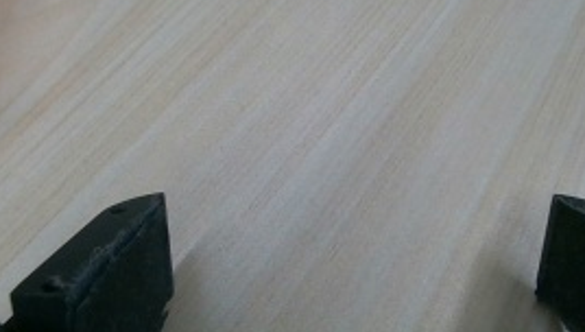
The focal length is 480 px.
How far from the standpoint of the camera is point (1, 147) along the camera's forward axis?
0.125 meters

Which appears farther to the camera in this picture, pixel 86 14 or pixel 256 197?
pixel 86 14

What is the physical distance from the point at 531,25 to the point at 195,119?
103 millimetres

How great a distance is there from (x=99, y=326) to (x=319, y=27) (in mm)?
107

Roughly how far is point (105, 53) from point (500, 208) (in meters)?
0.116

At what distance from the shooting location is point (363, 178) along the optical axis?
0.383 ft

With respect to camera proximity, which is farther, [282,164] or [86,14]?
[86,14]

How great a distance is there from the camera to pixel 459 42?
139 millimetres

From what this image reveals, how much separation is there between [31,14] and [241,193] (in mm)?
92

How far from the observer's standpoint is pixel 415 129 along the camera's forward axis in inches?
4.86

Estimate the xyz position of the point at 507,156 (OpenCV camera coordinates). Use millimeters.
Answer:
(55, -2, 118)

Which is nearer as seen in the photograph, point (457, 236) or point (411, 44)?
point (457, 236)

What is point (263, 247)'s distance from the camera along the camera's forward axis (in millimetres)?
108

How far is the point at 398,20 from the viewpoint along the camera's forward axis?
0.144 m

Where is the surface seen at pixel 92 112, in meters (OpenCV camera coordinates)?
(-0.053, -0.014, 0.130)

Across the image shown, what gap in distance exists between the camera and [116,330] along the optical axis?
70 mm

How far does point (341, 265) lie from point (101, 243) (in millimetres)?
54

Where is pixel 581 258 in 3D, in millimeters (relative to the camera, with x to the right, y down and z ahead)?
(49, 16, 77)

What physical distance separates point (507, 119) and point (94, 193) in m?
0.107

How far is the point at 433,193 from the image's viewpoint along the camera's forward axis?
0.114 metres

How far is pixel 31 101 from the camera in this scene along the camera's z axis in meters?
0.133
